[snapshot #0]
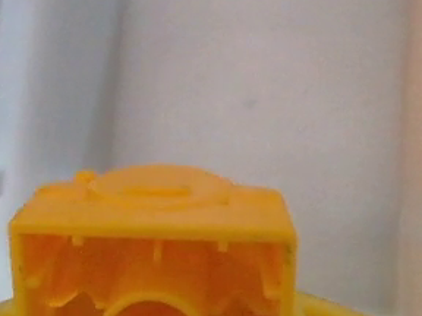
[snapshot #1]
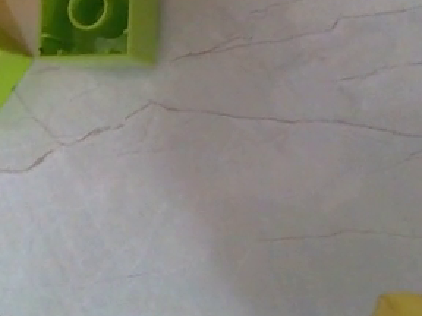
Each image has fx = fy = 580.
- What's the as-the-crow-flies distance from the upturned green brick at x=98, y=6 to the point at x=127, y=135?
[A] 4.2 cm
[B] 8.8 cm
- [A]
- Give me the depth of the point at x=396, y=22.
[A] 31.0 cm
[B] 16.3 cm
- [B]
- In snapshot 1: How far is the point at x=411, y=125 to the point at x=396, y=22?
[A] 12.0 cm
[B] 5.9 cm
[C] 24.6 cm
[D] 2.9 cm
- [D]
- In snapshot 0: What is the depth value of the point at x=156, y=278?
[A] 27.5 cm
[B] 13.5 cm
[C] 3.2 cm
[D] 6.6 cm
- [D]
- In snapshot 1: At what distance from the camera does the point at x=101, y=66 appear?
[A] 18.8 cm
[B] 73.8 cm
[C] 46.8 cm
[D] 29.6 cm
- [A]
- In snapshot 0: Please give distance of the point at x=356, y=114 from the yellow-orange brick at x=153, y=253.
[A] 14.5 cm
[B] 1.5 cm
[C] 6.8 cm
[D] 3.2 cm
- [A]
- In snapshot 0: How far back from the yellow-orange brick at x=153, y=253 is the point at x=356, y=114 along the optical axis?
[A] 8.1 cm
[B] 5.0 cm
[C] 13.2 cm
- [C]
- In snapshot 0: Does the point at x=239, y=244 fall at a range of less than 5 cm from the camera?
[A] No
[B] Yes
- [A]
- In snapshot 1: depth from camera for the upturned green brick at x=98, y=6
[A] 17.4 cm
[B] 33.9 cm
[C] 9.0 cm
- [A]
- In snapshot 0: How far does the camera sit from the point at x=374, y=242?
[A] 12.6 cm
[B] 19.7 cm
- [B]
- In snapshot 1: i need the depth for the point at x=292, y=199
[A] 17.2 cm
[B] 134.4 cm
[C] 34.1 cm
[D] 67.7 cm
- [A]
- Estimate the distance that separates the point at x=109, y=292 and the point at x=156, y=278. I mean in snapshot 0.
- 0.6 cm
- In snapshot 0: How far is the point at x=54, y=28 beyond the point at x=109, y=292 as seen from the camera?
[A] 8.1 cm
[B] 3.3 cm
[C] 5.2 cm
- [A]
